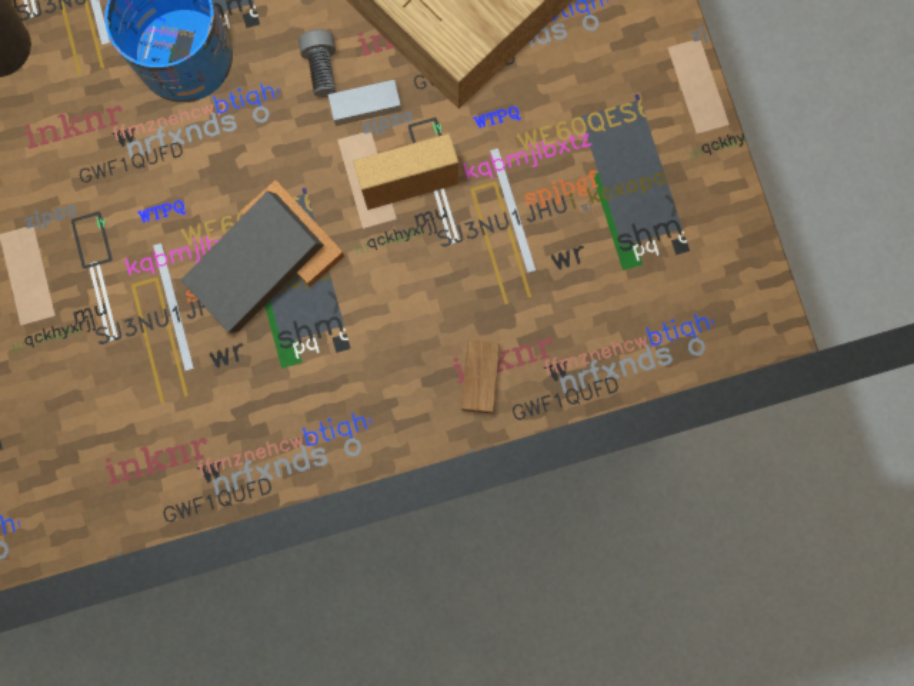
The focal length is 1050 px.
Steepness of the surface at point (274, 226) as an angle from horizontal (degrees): 14°
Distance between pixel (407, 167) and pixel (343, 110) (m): 0.100 metres
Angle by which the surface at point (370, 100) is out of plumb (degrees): 90°
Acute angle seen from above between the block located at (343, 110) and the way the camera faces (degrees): 77°
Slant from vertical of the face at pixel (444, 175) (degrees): 0°
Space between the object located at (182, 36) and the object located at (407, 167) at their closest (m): 0.152 metres
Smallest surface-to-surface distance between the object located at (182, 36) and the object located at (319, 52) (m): 0.061 metres
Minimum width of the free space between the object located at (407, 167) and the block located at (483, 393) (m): 0.136 metres
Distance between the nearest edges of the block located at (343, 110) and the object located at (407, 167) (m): 0.053 metres
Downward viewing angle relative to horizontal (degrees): 82°
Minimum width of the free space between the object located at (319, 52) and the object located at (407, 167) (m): 0.081 metres
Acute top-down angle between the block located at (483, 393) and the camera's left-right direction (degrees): 84°
